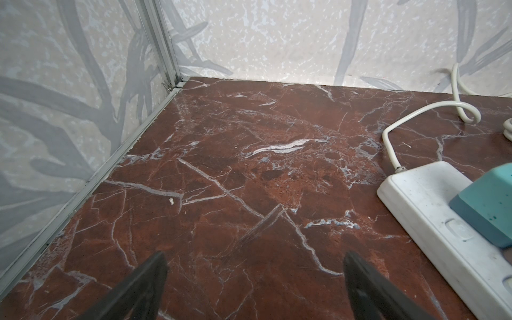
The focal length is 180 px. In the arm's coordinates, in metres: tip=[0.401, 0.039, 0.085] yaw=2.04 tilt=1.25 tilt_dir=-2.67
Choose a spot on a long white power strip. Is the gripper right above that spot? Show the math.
Long white power strip: at (432, 211)
Where the gripper would land: (256, 295)
Gap right in the picture ≈ 0.164 m
Gap up in the picture ≈ 0.051 m
Picture right, in the arm's axes = (cos(yaw), sin(yaw)) = (cos(2.04), sin(2.04)) = (-0.452, 0.892)
Picture up, in the arm's axes = (-sin(yaw), cos(yaw)) = (-0.892, -0.452)
Move = gap right * picture right + gap up * picture up = 0.164 * (-0.452, 0.892) + 0.051 * (-0.892, -0.452) = (-0.120, 0.123) m
New position = tip + move = (0.401, 0.039) + (-0.120, 0.123) = (0.281, 0.162) m
Distance to move = sqrt((-0.120)^2 + 0.123^2) = 0.172 m
Lined up (within 0.02 m)? 0.172 >= 0.02, so no
